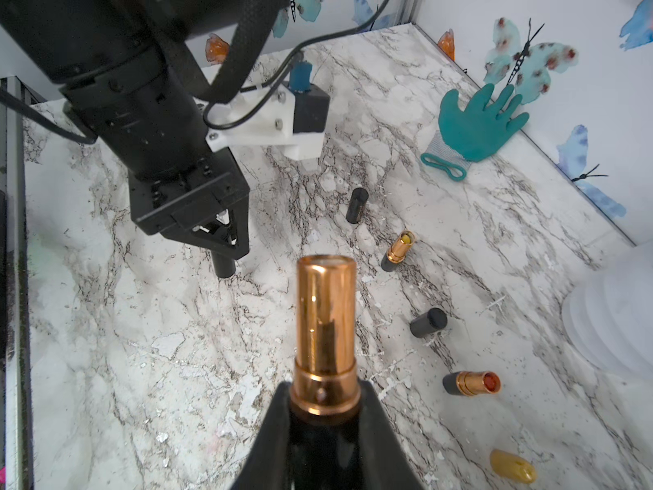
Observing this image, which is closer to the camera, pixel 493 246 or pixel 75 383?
pixel 75 383

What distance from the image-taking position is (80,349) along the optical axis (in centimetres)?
26.2

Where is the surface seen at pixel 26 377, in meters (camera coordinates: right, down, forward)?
(-0.281, 0.115, 0.246)

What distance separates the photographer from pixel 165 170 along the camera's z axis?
6.02 inches

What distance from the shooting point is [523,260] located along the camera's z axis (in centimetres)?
36.1

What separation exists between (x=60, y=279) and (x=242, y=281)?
19.5cm

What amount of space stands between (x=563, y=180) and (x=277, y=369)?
48.7 centimetres

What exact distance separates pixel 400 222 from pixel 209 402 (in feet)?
0.94

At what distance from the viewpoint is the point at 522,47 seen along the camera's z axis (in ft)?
1.51

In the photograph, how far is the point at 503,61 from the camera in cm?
49.5

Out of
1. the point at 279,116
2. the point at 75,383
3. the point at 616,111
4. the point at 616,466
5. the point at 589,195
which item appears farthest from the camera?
the point at 589,195

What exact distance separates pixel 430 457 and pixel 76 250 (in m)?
0.42

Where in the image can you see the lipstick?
(326,305)

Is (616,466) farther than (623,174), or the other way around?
(623,174)

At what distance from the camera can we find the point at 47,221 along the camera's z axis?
1.027ft

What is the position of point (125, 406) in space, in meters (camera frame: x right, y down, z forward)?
(-0.185, 0.139, 0.246)

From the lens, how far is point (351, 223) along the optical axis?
14.02 inches

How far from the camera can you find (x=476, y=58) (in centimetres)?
53.2
